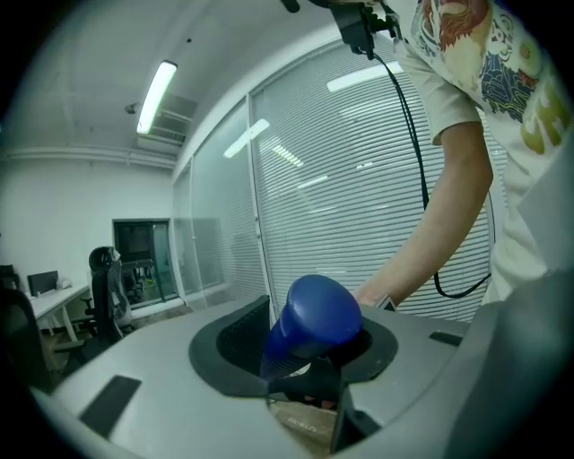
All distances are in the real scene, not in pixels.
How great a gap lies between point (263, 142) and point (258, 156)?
0.333 ft

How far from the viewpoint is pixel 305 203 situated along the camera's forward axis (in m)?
0.697

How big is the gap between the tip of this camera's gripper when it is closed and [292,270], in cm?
67.1

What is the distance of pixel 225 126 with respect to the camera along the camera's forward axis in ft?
3.698

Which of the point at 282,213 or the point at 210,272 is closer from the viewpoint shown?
the point at 282,213

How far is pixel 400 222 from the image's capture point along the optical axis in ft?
1.528

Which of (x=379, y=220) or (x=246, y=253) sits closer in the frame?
(x=379, y=220)

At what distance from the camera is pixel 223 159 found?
43.80 inches

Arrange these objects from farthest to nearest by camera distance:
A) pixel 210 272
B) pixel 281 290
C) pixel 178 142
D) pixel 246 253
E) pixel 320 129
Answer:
pixel 178 142, pixel 210 272, pixel 246 253, pixel 281 290, pixel 320 129

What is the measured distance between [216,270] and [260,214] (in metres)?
0.836

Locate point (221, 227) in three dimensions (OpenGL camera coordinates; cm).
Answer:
(-61.3, 2.3, -112.8)

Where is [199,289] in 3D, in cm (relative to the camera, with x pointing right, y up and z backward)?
(-127.5, -82.8, -159.8)

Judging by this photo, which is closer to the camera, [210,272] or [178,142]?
[210,272]

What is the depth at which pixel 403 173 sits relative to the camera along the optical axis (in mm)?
444

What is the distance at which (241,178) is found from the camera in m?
0.957

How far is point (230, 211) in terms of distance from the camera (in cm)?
104.0

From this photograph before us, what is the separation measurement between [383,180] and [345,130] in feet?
1.027

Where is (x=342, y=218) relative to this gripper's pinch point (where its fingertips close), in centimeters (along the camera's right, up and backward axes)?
(22.4, 10.6, -48.8)

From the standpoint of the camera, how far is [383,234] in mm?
505

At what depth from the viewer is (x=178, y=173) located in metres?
2.048

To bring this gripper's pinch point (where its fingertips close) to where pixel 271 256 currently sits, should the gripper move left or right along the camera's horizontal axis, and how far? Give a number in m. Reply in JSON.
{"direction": "left", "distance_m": 0.133}

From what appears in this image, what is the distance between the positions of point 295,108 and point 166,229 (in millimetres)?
3558

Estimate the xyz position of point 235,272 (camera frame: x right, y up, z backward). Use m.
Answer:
(-0.459, -0.349, -1.047)

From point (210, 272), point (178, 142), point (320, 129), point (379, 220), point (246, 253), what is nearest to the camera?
point (379, 220)

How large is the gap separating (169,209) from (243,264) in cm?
281.7

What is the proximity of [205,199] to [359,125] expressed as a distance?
58.73 inches

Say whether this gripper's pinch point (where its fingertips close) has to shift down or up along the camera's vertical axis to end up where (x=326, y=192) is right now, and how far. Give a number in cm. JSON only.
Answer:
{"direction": "up", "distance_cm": 23.5}
